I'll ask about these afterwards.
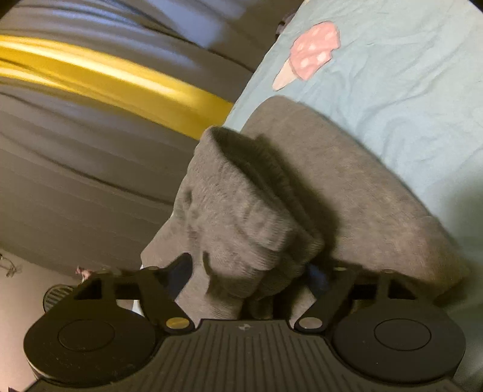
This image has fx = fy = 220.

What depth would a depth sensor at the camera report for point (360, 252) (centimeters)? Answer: approx. 12.4 centimetres
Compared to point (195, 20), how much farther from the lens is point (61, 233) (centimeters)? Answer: approx. 48.8 centimetres
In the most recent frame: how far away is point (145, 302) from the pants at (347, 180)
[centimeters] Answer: approx. 14.0 centimetres
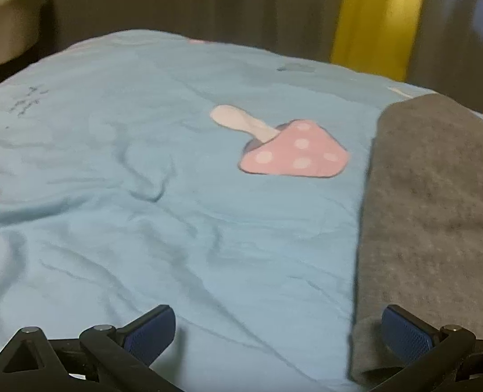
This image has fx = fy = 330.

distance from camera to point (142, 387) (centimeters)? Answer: approx. 6.5 centimetres
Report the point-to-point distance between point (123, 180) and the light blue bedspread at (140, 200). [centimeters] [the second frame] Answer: approx. 3.6 centimetres
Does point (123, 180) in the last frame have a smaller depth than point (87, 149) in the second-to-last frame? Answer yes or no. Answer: yes
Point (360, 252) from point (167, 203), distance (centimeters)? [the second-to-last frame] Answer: approx. 139.2 centimetres
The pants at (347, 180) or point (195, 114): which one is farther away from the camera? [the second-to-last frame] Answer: point (195, 114)
